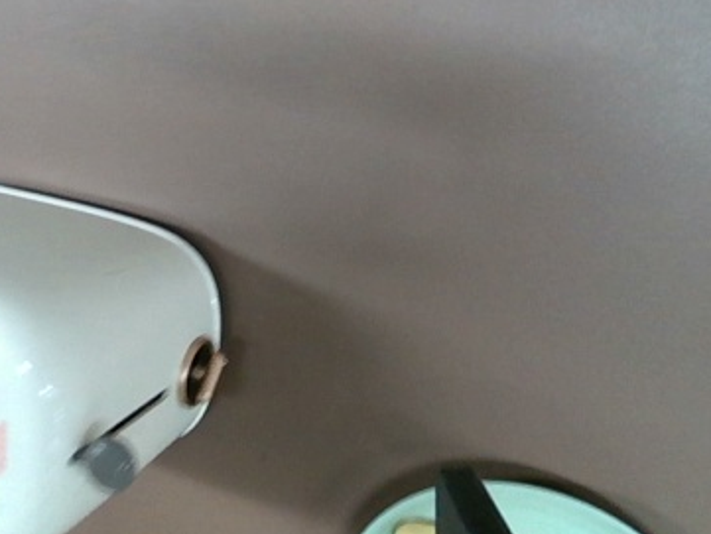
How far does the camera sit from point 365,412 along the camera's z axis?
0.443 metres

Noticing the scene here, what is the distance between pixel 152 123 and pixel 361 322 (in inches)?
6.64

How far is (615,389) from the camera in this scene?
1.313 feet

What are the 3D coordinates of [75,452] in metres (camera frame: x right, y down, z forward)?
(-0.120, 0.080, 0.321)

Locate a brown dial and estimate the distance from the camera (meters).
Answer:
[199,369], 0.416 meters

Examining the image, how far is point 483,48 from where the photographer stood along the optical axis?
0.376 m

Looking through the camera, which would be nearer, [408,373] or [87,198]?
[408,373]

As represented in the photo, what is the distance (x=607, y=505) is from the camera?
0.415m

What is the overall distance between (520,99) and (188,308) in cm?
20.2

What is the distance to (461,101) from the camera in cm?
38.6

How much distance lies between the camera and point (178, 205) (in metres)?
0.445

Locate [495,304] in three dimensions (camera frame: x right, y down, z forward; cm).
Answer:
(7.1, 1.9, 40.7)

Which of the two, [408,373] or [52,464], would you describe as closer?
[52,464]

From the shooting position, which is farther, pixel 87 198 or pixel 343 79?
pixel 87 198

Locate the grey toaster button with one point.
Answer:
(103, 464)

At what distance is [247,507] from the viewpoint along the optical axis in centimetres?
48.2

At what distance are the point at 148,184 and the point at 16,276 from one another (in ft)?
0.425

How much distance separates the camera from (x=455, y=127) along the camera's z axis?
0.389m

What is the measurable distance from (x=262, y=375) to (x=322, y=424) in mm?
45
